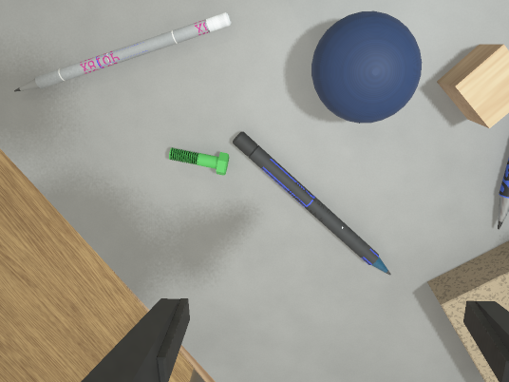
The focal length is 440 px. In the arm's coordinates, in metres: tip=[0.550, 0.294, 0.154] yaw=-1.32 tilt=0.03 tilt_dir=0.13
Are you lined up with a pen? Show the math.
Pen: pixel (308, 200)
Going straight down, the gripper lands at: (304, 157)
Offset right in the image ~ 0.003 m
Offset up in the image ~ -0.025 m
Image right, in the arm's axes = (cos(yaw), sin(yaw)) = (cos(-1.32), sin(-1.32)) = (0.248, -0.969)
Image up, in the arm's axes = (-sin(yaw), cos(yaw)) = (0.969, 0.248)
Move = offset right * image right + offset up * image up = 0.003 * (0.248, -0.969) + (-0.025) * (0.969, 0.248) = (-0.023, -0.009) m
Target = tip + move = (0.550, 0.294) + (-0.023, -0.009) = (0.527, 0.285) m
Length of the move = sqrt((-0.023)**2 + (-0.009)**2) = 0.025 m
Lined up (within 0.02 m)? 0.025 >= 0.02, so no
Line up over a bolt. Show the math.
Bolt: pixel (201, 160)
Going straight down, the gripper lands at: (304, 157)
Offset right in the image ~ -0.062 m
Offset up in the image ~ 0.000 m
Image right, in the arm's axes = (cos(yaw), sin(yaw)) = (cos(-1.32), sin(-1.32)) = (0.248, -0.969)
Image up, in the arm's axes = (-sin(yaw), cos(yaw)) = (0.969, 0.248)
Move = offset right * image right + offset up * image up = -0.062 * (0.248, -0.969) + 0.000 * (0.969, 0.248) = (-0.015, 0.060) m
Target = tip + move = (0.550, 0.294) + (-0.015, 0.060) = (0.535, 0.354) m
Length of the move = sqrt((-0.015)**2 + 0.060**2) = 0.062 m
Lined up before the move (within 0.02 m)? 0.062 >= 0.02, so no
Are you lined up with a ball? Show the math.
Ball: pixel (367, 66)
Going straight down, the gripper lands at: (304, 157)
Offset right in the image ~ 0.027 m
Offset up in the image ~ 0.057 m
Image right, in the arm's axes = (cos(yaw), sin(yaw)) = (cos(-1.32), sin(-1.32)) = (0.248, -0.969)
Image up, in the arm's axes = (-sin(yaw), cos(yaw)) = (0.969, 0.248)
Move = offset right * image right + offset up * image up = 0.027 * (0.248, -0.969) + 0.057 * (0.969, 0.248) = (0.062, -0.012) m
Target = tip + move = (0.550, 0.294) + (0.062, -0.012) = (0.612, 0.282) m
Length of the move = sqrt(0.062**2 + (-0.012)**2) = 0.063 m
Lined up (within 0.02 m)? 0.063 >= 0.02, so no
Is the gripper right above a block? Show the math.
Block: pixel (487, 84)
Going straight down, the gripper lands at: (304, 157)
Offset right in the image ~ 0.095 m
Offset up in the image ~ 0.047 m
Image right, in the arm's axes = (cos(yaw), sin(yaw)) = (cos(-1.32), sin(-1.32)) = (0.248, -0.969)
Image up, in the arm's axes = (-sin(yaw), cos(yaw)) = (0.969, 0.248)
Move = offset right * image right + offset up * image up = 0.095 * (0.248, -0.969) + 0.047 * (0.969, 0.248) = (0.069, -0.080) m
Target = tip + move = (0.550, 0.294) + (0.069, -0.080) = (0.619, 0.214) m
Length of the move = sqrt(0.069**2 + (-0.080)**2) = 0.106 m
Lined up (within 0.02 m)? 0.106 >= 0.02, so no
